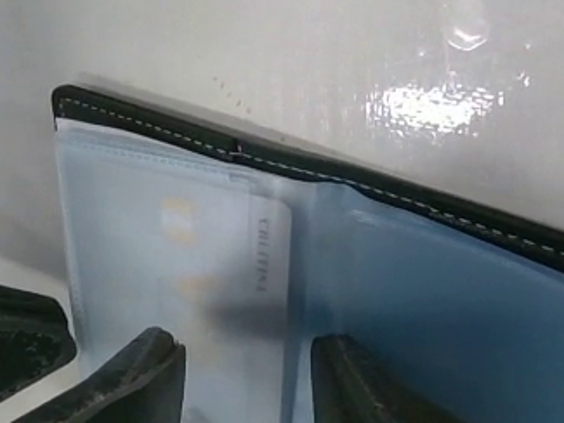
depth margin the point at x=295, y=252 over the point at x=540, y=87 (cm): 3.4
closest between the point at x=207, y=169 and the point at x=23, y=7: point at x=207, y=169
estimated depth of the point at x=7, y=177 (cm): 20.3
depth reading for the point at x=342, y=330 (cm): 14.4
